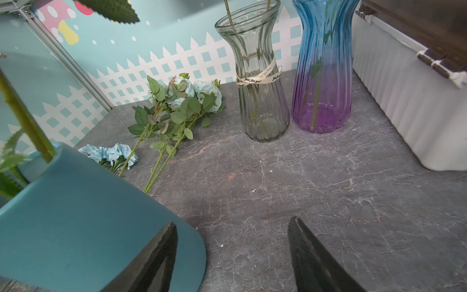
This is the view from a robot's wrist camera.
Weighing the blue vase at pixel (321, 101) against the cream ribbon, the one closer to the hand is the cream ribbon.
